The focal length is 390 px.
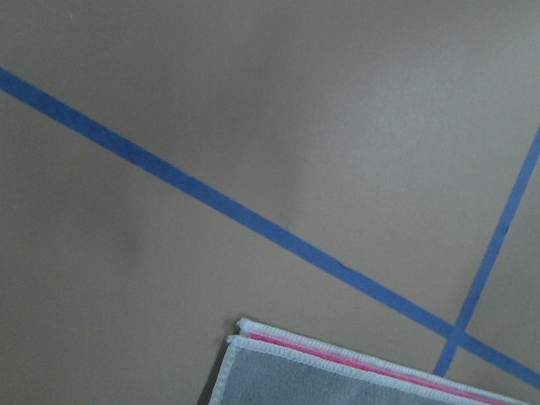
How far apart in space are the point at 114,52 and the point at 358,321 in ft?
0.706

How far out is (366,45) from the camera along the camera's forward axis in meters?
0.251

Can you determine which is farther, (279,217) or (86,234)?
(279,217)

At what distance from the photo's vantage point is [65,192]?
0.209 metres

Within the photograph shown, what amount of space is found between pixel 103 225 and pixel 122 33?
10.7cm

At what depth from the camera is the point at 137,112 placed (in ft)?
0.716

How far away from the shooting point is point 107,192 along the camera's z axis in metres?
0.215

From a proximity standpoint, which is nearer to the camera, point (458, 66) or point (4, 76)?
point (4, 76)

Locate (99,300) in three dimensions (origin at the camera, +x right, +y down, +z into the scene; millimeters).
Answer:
(-93, 53, 214)

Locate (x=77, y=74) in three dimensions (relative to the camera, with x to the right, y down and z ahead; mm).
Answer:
(-104, -70, 211)

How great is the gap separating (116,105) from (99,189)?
0.155 ft

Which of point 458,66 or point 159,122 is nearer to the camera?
point 159,122

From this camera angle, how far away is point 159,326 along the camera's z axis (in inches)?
8.71

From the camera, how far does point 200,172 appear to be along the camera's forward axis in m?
0.226

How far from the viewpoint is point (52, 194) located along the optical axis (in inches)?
8.18

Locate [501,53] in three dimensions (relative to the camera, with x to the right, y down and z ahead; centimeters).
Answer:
(16.4, -10.7, 27.6)

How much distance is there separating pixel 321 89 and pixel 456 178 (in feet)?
0.368

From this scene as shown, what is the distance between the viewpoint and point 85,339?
0.695 ft

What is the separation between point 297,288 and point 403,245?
0.077 metres

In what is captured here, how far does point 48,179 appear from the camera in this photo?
0.681 feet

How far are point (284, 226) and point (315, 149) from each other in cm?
5.1
